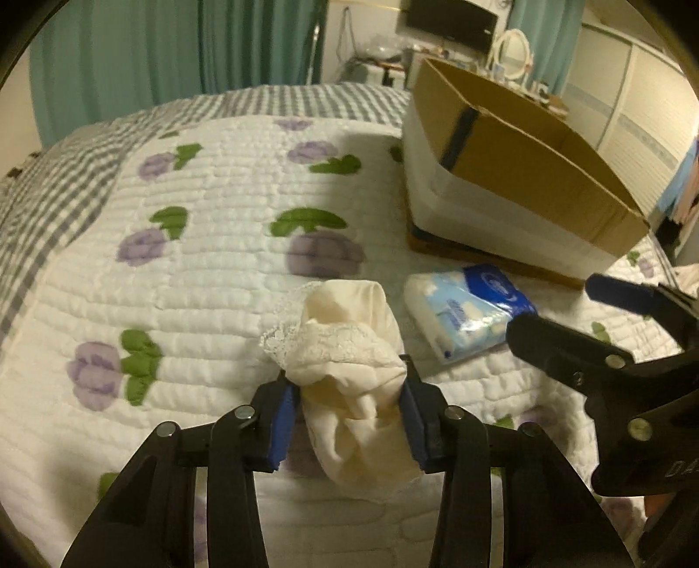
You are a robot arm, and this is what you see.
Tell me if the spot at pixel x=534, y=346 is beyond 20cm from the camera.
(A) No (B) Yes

A

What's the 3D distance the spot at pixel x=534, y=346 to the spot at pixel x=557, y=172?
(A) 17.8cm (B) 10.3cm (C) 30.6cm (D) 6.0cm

B

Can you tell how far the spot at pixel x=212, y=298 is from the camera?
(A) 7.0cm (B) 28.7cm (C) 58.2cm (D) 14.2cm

D

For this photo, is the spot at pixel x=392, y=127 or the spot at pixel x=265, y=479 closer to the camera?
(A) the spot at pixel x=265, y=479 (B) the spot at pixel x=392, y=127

A

